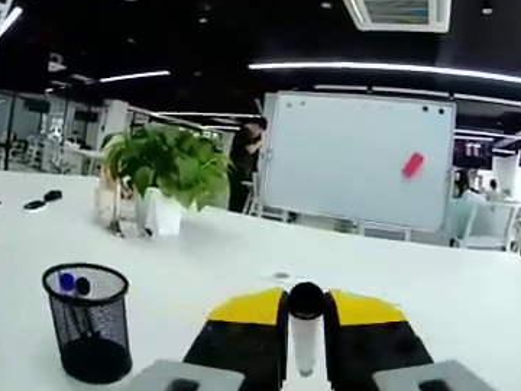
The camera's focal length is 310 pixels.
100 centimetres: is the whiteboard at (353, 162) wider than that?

Nope

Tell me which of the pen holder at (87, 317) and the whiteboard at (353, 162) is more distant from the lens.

The whiteboard

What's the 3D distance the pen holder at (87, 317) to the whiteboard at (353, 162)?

1.328 metres

